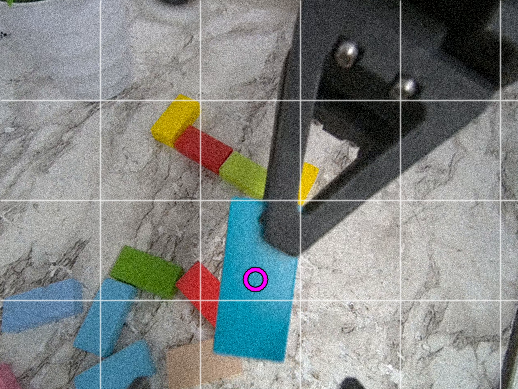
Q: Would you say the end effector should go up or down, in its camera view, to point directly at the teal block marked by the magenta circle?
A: up
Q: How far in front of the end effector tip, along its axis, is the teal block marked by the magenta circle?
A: 1.9 centimeters
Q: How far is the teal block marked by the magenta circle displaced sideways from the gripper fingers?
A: 0.5 centimeters to the right
